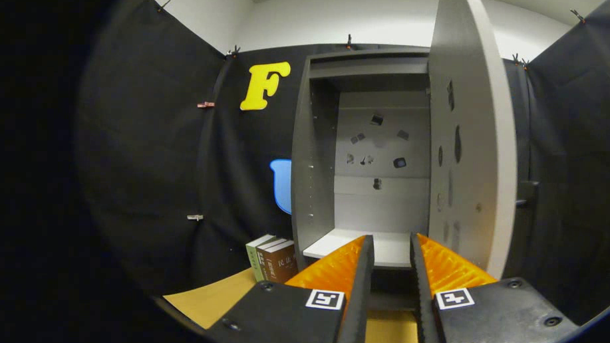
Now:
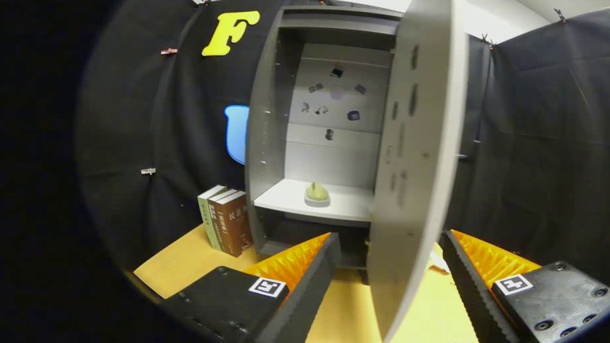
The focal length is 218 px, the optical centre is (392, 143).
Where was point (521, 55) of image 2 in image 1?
[555, 68]
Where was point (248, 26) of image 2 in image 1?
[281, 78]
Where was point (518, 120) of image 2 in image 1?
[568, 139]
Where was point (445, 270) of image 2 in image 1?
hidden
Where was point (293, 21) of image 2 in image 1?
[324, 71]
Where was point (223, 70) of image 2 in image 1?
[266, 126]
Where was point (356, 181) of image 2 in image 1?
[408, 228]
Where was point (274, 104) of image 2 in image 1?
[317, 156]
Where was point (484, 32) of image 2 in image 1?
[514, 52]
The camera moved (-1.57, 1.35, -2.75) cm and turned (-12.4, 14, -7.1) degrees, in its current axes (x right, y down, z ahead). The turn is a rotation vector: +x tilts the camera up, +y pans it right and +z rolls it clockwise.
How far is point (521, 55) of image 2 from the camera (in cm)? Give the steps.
Match in image 1: (555, 68)
Lens distortion: too large to triangulate
Depth ≈ 98.0 cm
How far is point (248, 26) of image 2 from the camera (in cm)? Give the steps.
Match in image 1: (281, 78)
Lens distortion: too large to triangulate
Depth ≈ 77.7 cm
